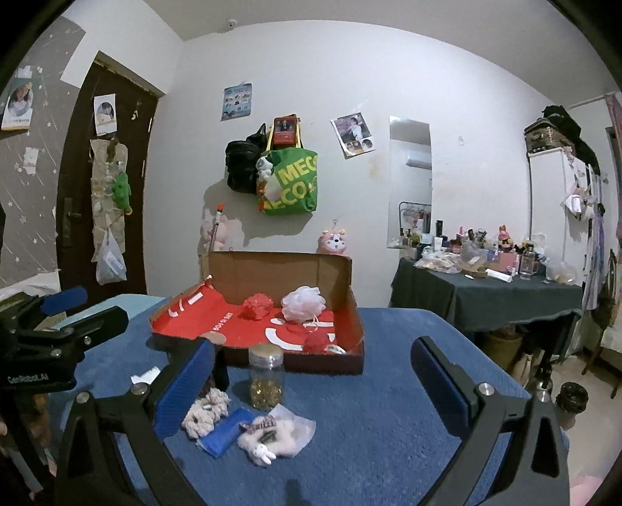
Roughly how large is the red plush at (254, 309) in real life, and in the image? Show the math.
Real size ≈ 6.3 cm
Edges: (248, 318), (265, 294)
Size in the image = √((265 − 248)² + (318 − 294)²) = 29 px
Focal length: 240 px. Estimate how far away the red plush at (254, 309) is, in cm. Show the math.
Distance from the camera = focal length × real size / size in the image = 240 × 6.3 / 29 = 52.1 cm
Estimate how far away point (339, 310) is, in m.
0.568
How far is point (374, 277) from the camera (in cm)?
145.8
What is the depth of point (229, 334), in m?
0.425
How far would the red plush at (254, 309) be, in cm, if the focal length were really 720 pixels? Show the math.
Distance from the camera = focal length × real size / size in the image = 720 × 6.3 / 29 = 156.4 cm
